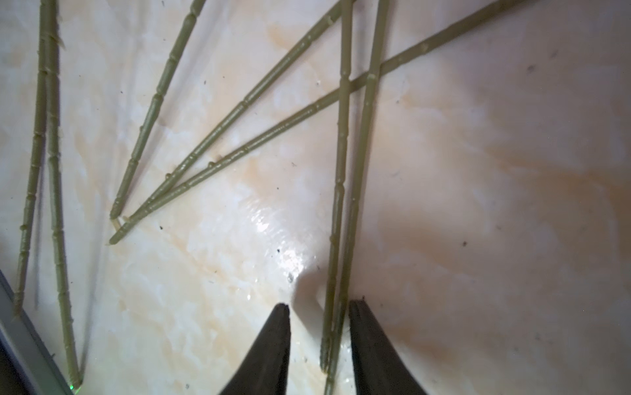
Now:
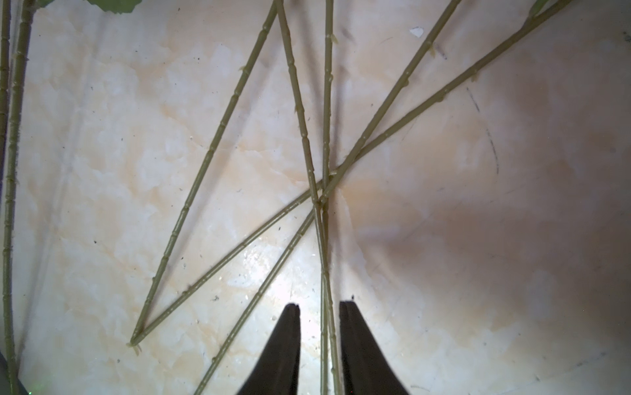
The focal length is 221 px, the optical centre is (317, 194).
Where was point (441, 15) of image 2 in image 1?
out of view
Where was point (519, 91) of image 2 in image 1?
out of view
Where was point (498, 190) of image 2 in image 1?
out of view
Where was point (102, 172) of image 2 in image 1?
[172, 131]
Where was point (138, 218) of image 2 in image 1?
[222, 201]
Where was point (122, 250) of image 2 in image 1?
[197, 244]
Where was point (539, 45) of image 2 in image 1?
out of view
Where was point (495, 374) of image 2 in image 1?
out of view
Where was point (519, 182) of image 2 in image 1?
out of view
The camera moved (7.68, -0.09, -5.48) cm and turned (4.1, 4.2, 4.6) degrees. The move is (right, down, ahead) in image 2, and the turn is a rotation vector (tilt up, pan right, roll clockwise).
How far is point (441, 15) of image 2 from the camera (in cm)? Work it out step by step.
Same point in image 1: out of view, so can't triangulate
Depth by eye ≈ 12.4 cm
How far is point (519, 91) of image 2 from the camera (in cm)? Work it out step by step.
Same point in image 1: out of view, so can't triangulate
Depth by eye ≈ 11.8 cm
